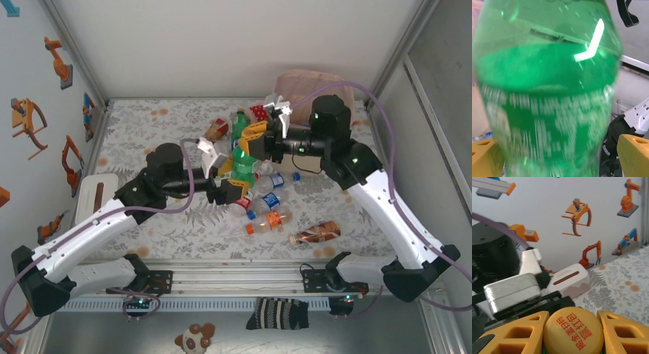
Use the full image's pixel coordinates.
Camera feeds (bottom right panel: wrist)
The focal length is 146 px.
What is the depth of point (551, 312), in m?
0.179
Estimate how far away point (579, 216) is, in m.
0.709
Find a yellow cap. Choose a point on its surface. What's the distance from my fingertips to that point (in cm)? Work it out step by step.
Where the fingertips would meet: at (573, 318), depth ≈ 9.4 cm
Yellow cap: at (573, 331), depth ≈ 7.1 cm
Forward = object depth - fingertip depth = 7.1 - 9.4 = -2.3 cm
Right of the fingertips ≈ 0.0 cm
Down from the fingertips ≈ -0.2 cm
Distance = √(forward² + right² + down²) = √((-2.3)² + 0.0² + (-0.2)²) = 2.3 cm
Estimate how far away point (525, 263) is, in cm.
14.0
